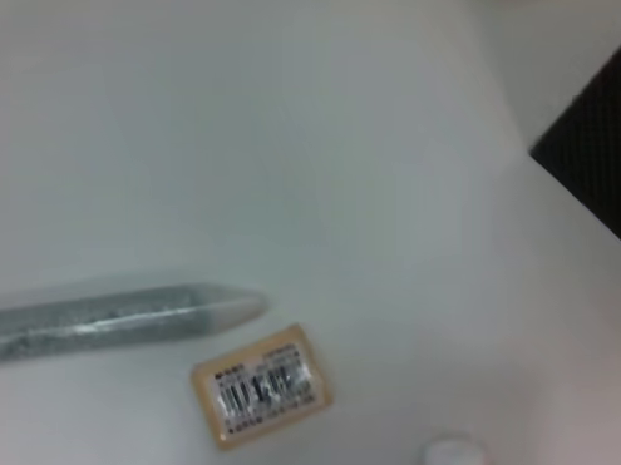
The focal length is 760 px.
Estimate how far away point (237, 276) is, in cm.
21.3
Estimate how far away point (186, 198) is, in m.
0.22
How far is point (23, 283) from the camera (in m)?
0.21
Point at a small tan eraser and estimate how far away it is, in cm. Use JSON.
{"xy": [257, 389], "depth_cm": 19.4}
